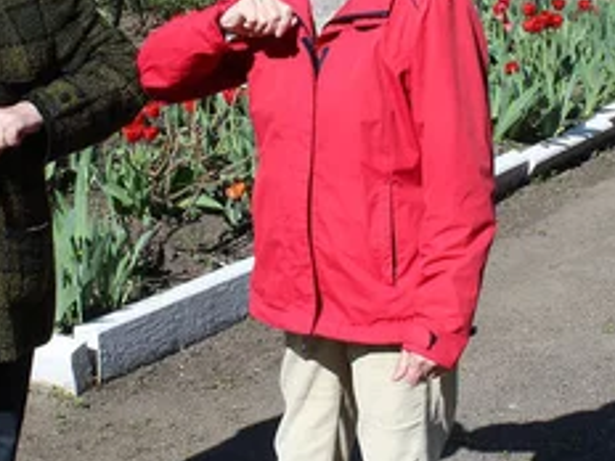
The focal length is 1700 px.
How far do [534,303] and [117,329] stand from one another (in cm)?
169

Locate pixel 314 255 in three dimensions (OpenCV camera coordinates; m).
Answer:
(0.01, 0.05, 3.14)

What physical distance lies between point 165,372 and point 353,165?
2498mm

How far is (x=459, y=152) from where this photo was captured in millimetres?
2951

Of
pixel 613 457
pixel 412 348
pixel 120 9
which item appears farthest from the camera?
pixel 120 9

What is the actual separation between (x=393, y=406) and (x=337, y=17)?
71 centimetres

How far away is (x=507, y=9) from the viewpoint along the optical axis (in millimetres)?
9840

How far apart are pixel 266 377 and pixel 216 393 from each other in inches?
7.8

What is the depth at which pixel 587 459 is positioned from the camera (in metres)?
4.80

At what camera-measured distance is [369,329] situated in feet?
10.1

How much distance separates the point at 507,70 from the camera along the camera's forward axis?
27.1ft

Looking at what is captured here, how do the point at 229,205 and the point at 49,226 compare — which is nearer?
the point at 49,226

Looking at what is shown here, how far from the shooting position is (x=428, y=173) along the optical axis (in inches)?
117

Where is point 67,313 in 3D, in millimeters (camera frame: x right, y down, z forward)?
(-743, 257, 5301)

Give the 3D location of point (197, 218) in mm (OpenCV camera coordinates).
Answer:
(-435, -48, 6748)

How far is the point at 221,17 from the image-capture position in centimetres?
312

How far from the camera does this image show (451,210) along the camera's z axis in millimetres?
2958

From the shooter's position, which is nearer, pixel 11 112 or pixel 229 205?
pixel 11 112

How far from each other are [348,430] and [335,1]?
2.83 feet

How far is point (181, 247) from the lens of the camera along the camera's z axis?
21.0 feet

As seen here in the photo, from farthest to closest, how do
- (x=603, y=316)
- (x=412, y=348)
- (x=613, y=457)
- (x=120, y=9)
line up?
(x=120, y=9)
(x=603, y=316)
(x=613, y=457)
(x=412, y=348)

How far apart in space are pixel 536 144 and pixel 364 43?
5.37m

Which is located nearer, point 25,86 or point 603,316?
point 25,86
